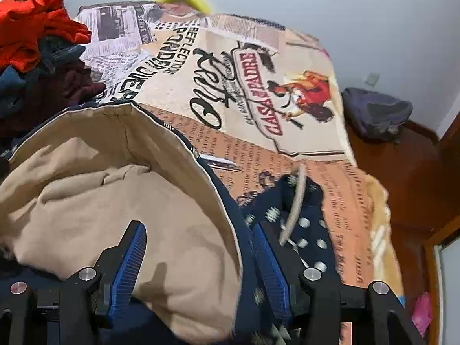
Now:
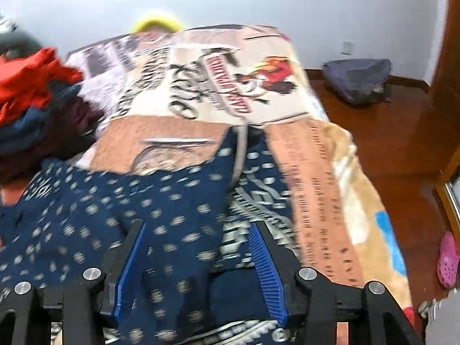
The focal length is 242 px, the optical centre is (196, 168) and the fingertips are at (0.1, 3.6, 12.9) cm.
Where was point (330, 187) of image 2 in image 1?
[368, 268]
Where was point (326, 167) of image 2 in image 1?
[367, 241]
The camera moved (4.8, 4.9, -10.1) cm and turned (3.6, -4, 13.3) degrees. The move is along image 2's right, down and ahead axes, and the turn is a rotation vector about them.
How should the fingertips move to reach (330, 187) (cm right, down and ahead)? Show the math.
Same point in image 1: (368, 268)
Lens distortion: too large to triangulate
Depth by eye: about 27.9 cm
Right of the camera: about 17.4 cm
Down from the camera: about 2.4 cm
From the fingertips = (right, down, depth) - fingertips = (17.4, 2.4, 27.9) - (0.1, 3.6, 12.9) = (17.3, -1.2, 15.0) cm
If I closed now, would that point be between the fingertips? no
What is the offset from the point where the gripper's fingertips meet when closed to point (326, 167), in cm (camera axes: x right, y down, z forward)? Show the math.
Same point in image 1: (367, 241)
Lens distortion: too large to triangulate
Depth by eye: about 30.3 cm
Right of the camera: about 18.1 cm
Down from the camera: about -0.2 cm
From the fingertips = (right, down, depth) - fingertips = (18.1, -0.2, 30.3) - (0.1, 3.6, 12.9) = (18.0, -3.8, 17.4) cm
If I closed now, would that point be between the fingertips? no
